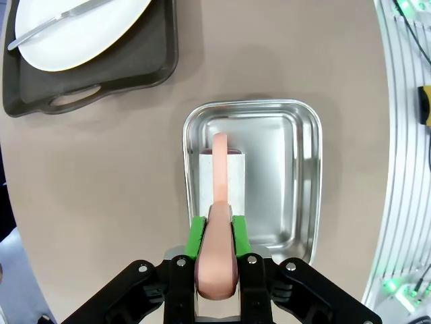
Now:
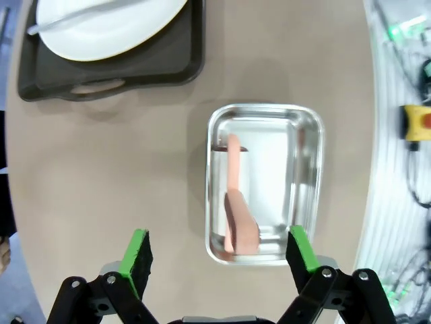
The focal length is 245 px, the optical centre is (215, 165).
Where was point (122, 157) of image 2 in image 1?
[107, 167]
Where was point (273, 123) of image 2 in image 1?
[267, 119]
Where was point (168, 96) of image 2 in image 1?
[147, 98]
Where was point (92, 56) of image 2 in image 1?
[67, 64]
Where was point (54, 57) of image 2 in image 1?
[33, 69]
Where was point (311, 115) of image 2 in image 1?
[307, 109]
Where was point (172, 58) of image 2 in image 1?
[147, 56]
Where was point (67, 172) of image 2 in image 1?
[57, 185]
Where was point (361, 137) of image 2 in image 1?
[373, 127]
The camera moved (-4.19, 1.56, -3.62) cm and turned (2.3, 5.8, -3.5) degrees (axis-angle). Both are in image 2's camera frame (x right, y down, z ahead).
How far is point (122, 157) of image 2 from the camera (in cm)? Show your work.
Same point in image 1: (107, 167)
Lens distortion: too large to triangulate
Depth ≈ 31.2 cm
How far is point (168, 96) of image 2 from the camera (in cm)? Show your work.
Same point in image 1: (147, 98)
Lens distortion: small
Without the rotation = (147, 98) rotated by (-2.3, -5.8, 3.5) degrees = (124, 102)
Shift in x = 124 - 168 = -44 px
Pixels from centre = 124 - 215 = -91 px
Depth = (focal length · move right - pixels from centre · move ahead) / shift = (245 · (-4.19) - (-91) · (-3.62)) / (-44) = (-1026.55 - 329.42) / (-44) = -1355.97 / (-44) = 30.8 cm
